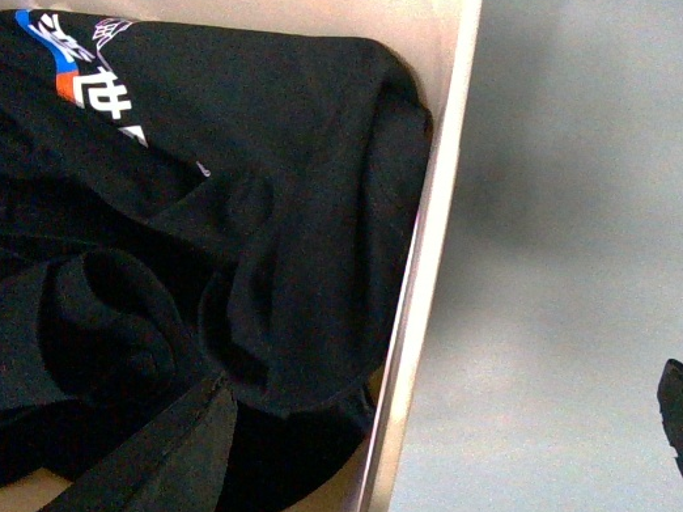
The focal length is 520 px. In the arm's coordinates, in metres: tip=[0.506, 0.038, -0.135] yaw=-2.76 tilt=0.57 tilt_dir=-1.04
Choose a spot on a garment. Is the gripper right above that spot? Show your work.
Garment: pixel (207, 203)
Where the gripper would land: (435, 315)
Gap right in the image ~ -0.117 m
Gap up in the image ~ 0.058 m
Image right, in the arm's axes = (cos(yaw), sin(yaw)) = (cos(-2.76), sin(-2.76)) = (-0.928, -0.372)
Image up, in the arm's axes = (-sin(yaw), cos(yaw)) = (0.372, -0.928)
Move = gap right * image right + gap up * image up = -0.117 * (-0.928, -0.372) + 0.058 * (0.372, -0.928) = (0.130, -0.010) m
Goal = tip + move = (0.506, 0.038) + (0.130, -0.010) = (0.636, 0.028) m
Distance to move = sqrt(0.130**2 + (-0.010)**2) = 0.130 m
Lined up (within 0.02 m)? 0.130 >= 0.02, so no
